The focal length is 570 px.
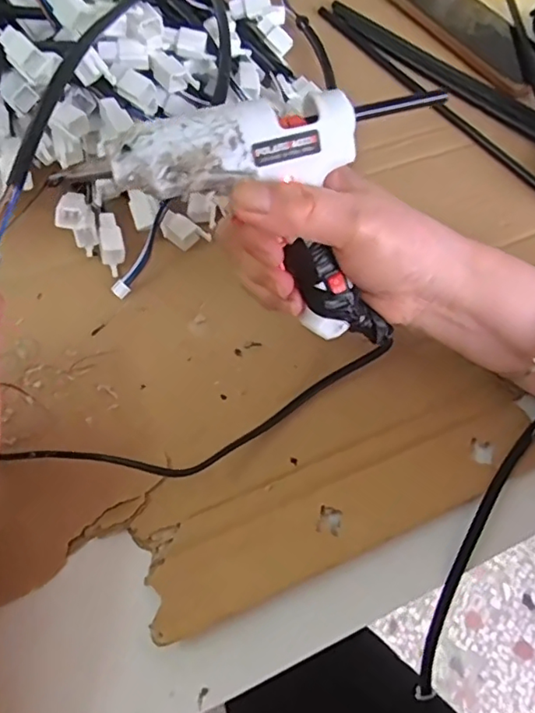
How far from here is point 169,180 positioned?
22.4 cm

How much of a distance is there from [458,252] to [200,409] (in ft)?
0.496

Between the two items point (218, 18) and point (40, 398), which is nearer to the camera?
point (40, 398)

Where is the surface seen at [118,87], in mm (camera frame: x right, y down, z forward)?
(-90, -163, 335)

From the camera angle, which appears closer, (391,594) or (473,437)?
(391,594)

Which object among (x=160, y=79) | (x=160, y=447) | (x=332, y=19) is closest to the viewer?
(x=160, y=447)

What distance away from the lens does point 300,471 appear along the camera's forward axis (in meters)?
0.296

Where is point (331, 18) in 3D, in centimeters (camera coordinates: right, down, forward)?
(5.7, -30.3, 50.3)

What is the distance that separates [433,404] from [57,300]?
224 mm

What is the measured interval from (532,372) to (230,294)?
0.548ft

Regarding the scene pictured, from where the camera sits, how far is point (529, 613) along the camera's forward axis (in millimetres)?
1040

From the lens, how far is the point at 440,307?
0.278 meters

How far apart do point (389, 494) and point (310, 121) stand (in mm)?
185

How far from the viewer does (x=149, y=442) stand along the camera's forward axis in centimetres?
29.4

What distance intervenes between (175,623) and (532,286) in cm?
22.3

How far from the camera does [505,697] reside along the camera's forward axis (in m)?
0.965

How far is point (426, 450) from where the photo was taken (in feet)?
1.026

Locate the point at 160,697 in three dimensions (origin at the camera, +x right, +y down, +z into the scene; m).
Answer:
(-0.047, 0.148, 0.251)

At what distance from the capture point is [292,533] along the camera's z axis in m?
0.278

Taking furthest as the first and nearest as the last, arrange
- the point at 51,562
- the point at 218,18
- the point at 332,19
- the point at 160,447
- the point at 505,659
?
the point at 505,659, the point at 332,19, the point at 218,18, the point at 160,447, the point at 51,562

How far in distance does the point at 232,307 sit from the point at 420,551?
165mm

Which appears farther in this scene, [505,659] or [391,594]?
[505,659]

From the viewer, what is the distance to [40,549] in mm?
266
